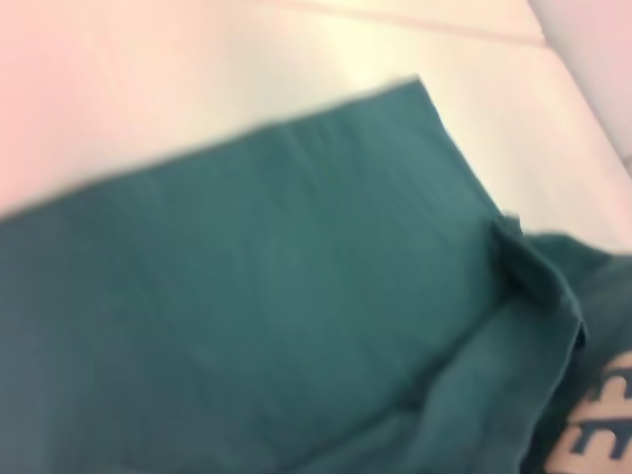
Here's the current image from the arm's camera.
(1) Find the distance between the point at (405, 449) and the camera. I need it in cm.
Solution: 36.4 cm
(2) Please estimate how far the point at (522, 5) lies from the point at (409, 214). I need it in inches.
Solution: 20.0 in
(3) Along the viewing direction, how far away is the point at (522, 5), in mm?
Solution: 887 mm
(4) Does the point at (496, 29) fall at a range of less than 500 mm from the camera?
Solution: no
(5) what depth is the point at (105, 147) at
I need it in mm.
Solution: 360 mm
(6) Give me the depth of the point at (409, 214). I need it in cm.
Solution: 50.9 cm
